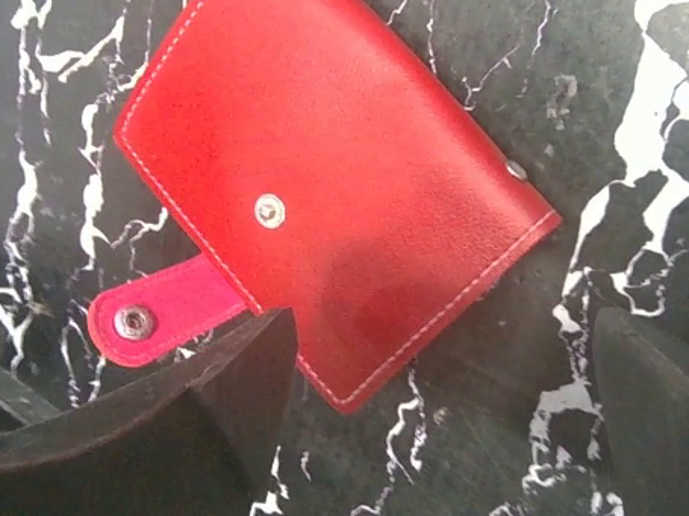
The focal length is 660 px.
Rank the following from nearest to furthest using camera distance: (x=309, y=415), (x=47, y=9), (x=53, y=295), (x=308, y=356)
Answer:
1. (x=308, y=356)
2. (x=309, y=415)
3. (x=47, y=9)
4. (x=53, y=295)

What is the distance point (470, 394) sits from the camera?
0.176 m

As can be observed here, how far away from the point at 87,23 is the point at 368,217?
12.8cm

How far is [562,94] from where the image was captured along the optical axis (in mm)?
147

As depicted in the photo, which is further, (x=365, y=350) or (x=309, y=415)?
(x=309, y=415)

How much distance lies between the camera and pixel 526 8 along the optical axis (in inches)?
5.82

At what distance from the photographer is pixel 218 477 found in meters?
0.106

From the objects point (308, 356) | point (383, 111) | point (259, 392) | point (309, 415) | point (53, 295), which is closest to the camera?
point (259, 392)

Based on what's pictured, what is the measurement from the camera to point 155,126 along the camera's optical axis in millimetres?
187

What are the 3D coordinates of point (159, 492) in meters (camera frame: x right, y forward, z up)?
(-0.022, 0.086, -0.029)

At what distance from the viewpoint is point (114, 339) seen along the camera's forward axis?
0.174m

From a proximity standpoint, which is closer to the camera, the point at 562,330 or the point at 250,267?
the point at 562,330

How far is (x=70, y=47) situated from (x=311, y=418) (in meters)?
0.145

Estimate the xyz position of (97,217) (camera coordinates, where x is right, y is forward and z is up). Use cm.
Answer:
(-8.3, 24.0, 1.4)

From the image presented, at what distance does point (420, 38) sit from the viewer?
6.44 inches

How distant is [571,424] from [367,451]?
0.064 m

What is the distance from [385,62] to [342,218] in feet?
0.127

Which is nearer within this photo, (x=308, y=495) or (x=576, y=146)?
(x=576, y=146)

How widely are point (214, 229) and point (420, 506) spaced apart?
0.322 ft

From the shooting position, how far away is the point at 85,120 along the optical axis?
234 millimetres

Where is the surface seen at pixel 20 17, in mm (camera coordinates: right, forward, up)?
(-109, 241, 83)

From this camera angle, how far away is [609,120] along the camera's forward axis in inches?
5.61

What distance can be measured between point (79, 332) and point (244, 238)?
10.9 centimetres
